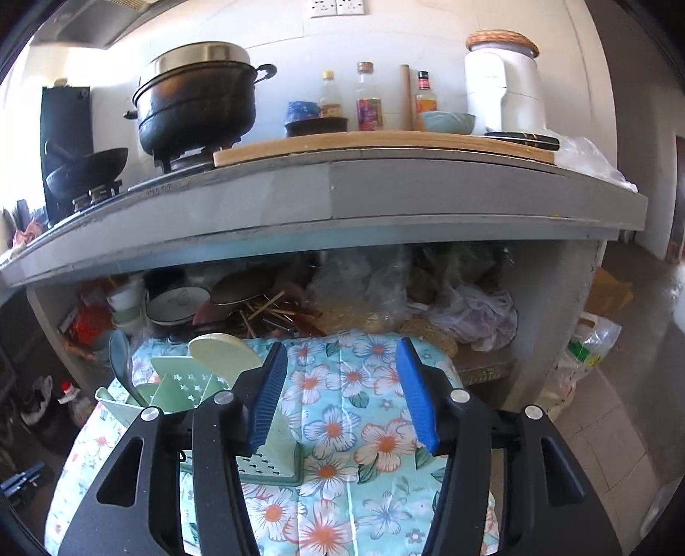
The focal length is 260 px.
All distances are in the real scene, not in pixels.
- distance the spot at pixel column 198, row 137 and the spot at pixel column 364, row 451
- Around 22.1in.
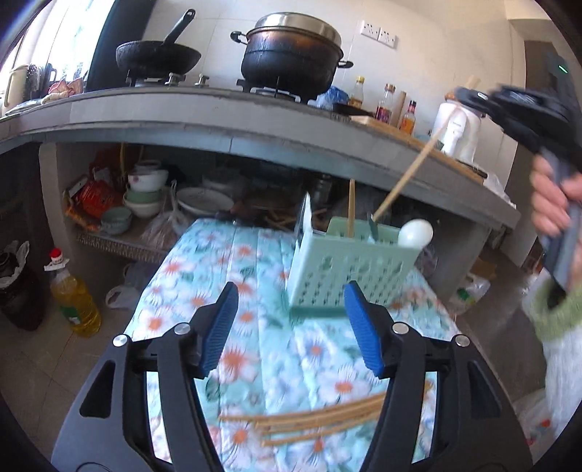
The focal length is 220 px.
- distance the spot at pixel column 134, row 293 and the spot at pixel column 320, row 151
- Around 33.6in.
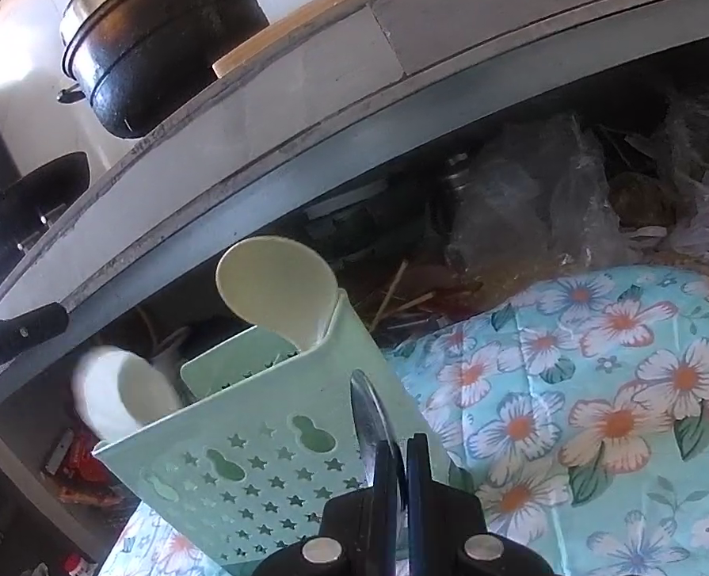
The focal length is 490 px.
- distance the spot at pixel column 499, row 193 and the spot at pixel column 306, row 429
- Around 15.9in.
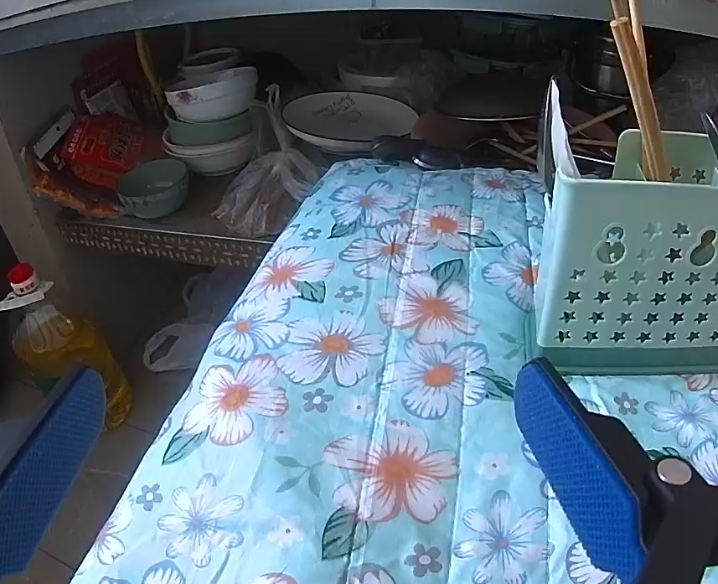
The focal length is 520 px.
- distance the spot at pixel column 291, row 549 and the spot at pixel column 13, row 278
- Around 26.3in.
